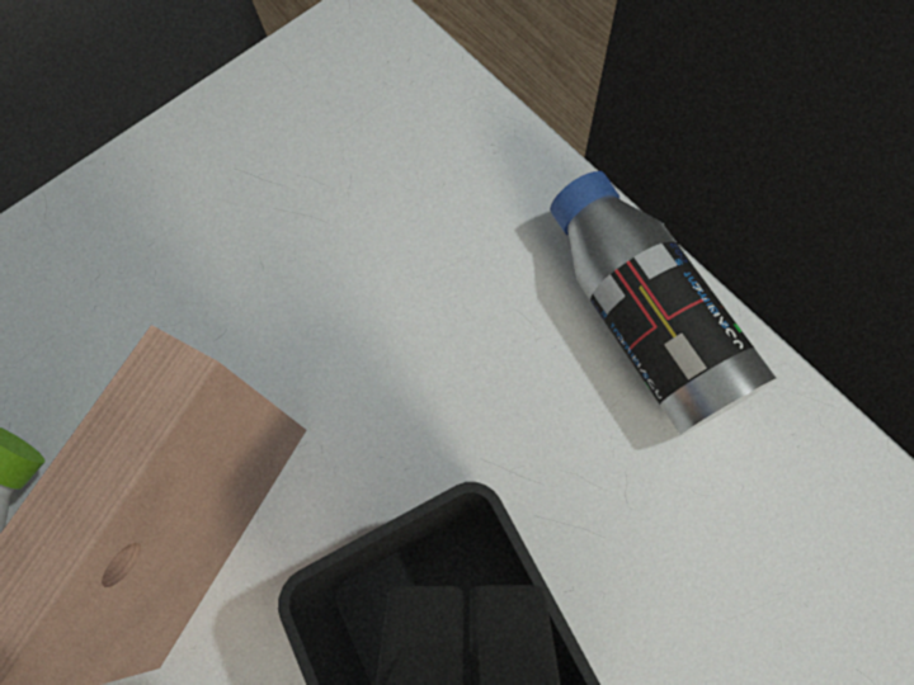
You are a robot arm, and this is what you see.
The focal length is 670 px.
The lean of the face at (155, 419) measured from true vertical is 90°.
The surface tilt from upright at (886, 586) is 90°.
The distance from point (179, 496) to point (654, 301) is 19.3 centimeters.
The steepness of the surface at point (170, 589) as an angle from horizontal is 90°.
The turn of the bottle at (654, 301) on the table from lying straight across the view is 62°.
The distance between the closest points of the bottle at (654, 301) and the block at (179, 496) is 14.0 centimeters.
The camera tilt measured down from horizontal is 70°.
